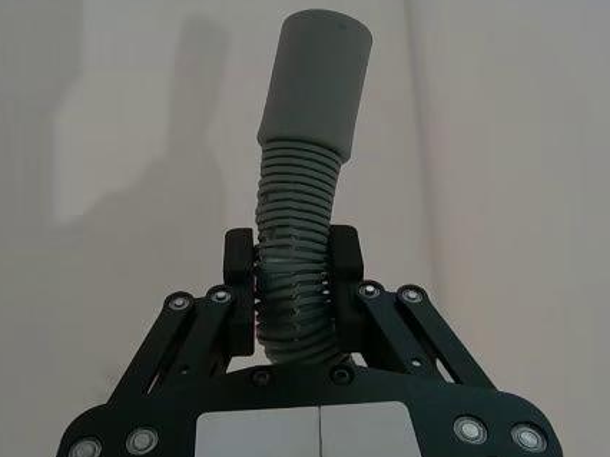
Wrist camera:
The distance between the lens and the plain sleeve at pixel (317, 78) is 170 millimetres.
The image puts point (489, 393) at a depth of 118 millimetres.
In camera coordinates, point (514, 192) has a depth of 386 millimetres.
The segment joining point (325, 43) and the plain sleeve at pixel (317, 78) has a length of 11 millimetres.
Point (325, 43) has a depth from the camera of 171 millimetres.
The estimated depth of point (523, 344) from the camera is 405 millimetres.
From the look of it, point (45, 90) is 222 millimetres from the camera.
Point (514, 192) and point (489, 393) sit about 293 millimetres from each other.
